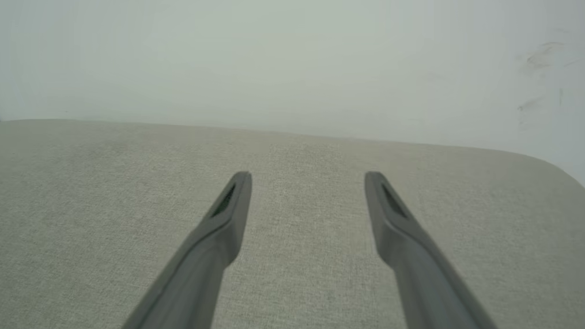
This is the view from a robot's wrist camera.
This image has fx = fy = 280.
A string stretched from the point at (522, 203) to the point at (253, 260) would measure 31.5 centimeters.
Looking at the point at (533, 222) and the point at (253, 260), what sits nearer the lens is the point at (253, 260).
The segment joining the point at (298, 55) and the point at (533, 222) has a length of 47.3 centimeters.
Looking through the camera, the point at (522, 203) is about 31.5 centimeters away.
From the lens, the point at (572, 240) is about 27.0 centimeters away.
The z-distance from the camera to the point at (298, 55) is 57.0 centimeters.
